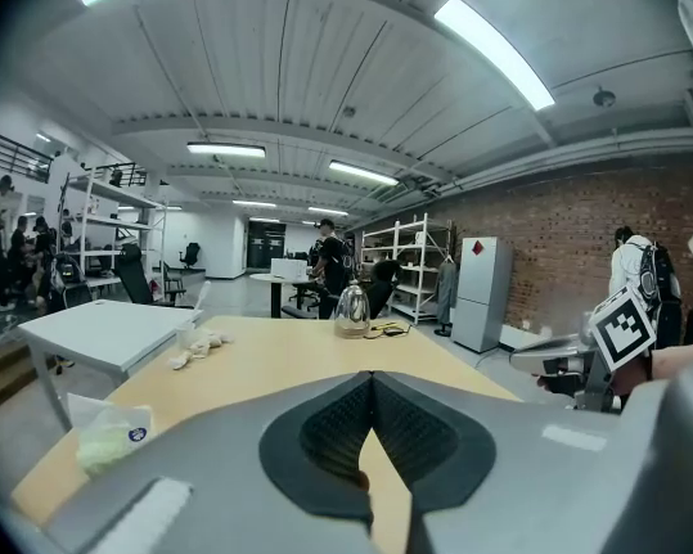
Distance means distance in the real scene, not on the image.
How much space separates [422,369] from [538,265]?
2.532 meters

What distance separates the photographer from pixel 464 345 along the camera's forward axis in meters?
2.228

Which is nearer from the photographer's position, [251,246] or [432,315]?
[432,315]

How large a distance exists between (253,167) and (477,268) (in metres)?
4.427

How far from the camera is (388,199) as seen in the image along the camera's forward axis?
4.162 metres

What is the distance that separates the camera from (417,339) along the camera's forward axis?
77.8cm

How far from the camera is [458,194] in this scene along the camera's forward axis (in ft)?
9.860

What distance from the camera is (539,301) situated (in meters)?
1.736

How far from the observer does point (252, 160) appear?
3221 mm

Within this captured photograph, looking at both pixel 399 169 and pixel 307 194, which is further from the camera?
pixel 307 194

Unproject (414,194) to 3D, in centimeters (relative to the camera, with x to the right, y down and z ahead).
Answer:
(137.7, -171.4, 366.2)

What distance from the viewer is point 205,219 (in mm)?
5174

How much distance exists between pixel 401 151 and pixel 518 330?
3.161m

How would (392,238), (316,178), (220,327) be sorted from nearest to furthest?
(220,327) → (316,178) → (392,238)

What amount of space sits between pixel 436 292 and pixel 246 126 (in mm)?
3779

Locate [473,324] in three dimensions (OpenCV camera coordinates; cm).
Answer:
(162.0, 61.6, 212.7)

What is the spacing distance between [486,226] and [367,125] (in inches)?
90.28

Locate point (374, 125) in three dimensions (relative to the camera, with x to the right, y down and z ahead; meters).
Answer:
(0.320, -1.970, 2.119)

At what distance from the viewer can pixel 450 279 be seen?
8.618ft

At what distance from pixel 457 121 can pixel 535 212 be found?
155.2cm

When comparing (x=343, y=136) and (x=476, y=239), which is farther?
(x=343, y=136)

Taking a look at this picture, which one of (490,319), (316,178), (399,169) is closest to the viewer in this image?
(490,319)

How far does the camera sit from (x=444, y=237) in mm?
3284
